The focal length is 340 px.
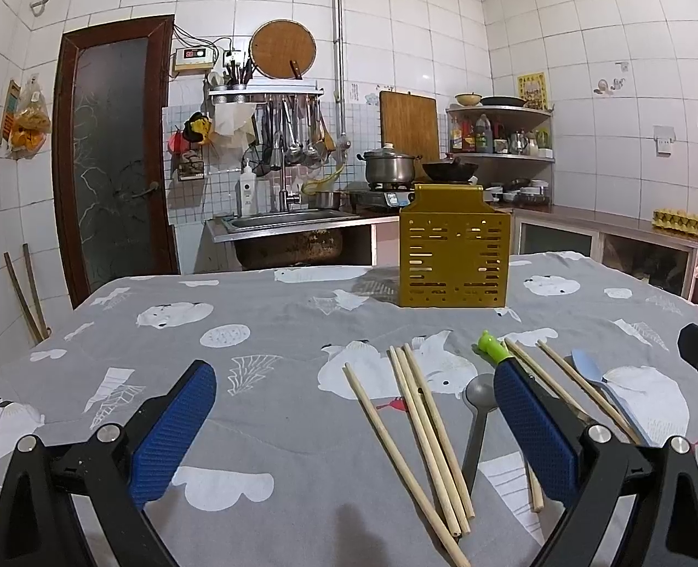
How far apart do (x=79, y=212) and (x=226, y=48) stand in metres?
1.108

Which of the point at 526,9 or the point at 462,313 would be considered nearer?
the point at 462,313

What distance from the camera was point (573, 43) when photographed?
1.417 meters

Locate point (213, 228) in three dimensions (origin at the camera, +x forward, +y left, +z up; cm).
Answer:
(124.0, 52.8, 21.2)

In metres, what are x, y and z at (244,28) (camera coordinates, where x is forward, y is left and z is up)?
(1.339, 0.554, 1.326)

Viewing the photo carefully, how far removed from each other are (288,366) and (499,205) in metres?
1.848

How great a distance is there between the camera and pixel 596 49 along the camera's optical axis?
128.9 centimetres

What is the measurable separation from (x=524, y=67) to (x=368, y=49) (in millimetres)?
1180

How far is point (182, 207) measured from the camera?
1.494 meters

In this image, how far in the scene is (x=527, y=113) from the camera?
1800 millimetres

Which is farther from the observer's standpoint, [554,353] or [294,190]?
[294,190]

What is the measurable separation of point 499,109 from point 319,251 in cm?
154.0

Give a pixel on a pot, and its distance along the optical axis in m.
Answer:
(389, 166), 1.510 m

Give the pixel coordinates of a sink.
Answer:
[287, 221]

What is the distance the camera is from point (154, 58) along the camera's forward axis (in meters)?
1.194

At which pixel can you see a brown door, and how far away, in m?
(112,155), 1.276 m

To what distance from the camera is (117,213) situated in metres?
1.371

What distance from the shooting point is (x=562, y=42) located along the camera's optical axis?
1484 millimetres

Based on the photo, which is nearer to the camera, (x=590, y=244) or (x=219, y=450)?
(x=219, y=450)

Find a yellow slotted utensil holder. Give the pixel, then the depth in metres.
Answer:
(453, 259), 0.431 metres

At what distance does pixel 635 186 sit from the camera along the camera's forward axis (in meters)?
1.387

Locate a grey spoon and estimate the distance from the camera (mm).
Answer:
(479, 416), 236 mm
